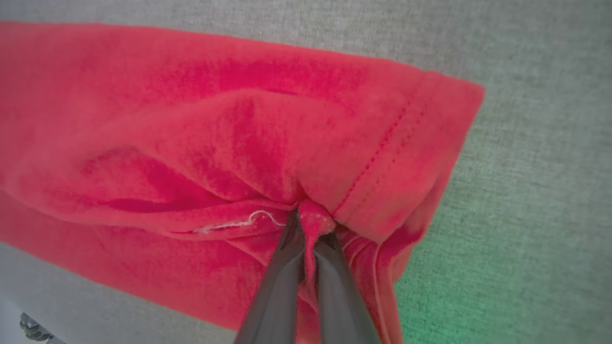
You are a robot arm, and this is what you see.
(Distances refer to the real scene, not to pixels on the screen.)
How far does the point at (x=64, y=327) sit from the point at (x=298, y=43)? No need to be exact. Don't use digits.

two hundred ten millimetres

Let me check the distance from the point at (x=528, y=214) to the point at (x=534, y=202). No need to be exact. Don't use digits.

four millimetres

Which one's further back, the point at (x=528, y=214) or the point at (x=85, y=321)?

the point at (x=85, y=321)

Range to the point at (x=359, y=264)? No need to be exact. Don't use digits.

eighty-four millimetres

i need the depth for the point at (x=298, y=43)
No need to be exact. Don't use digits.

ninety-three millimetres

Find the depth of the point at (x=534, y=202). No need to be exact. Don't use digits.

seventy-six millimetres

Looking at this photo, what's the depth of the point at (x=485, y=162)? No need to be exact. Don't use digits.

seventy-nine millimetres

